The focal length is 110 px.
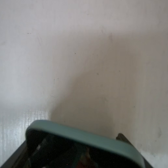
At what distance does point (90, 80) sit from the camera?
0.099m

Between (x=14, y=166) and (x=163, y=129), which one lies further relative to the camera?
(x=163, y=129)

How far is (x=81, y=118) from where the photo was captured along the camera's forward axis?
10.5 centimetres

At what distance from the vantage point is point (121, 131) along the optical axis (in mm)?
106

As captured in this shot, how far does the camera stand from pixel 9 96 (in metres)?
0.105

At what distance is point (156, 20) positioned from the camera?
9.0cm

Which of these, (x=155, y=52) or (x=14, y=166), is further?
(x=155, y=52)

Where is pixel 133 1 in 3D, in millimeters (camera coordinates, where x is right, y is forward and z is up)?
(40, 89, 63)

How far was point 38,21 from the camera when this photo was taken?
93mm

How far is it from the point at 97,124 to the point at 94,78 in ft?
0.135

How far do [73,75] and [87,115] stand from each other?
0.037 m

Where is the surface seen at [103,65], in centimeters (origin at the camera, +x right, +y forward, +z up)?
(1.7, 9.7, 1.6)

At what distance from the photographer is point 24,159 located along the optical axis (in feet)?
0.214

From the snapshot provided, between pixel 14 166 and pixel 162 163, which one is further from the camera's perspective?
pixel 162 163

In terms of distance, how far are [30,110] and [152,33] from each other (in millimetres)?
127

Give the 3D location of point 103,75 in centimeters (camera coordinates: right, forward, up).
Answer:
(1.7, 9.8, 0.7)

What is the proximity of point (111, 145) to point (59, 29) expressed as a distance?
0.295 ft

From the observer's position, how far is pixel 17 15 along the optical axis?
92mm

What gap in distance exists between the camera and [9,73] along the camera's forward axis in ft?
0.330

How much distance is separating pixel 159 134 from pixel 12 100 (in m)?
0.141

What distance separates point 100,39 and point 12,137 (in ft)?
0.418
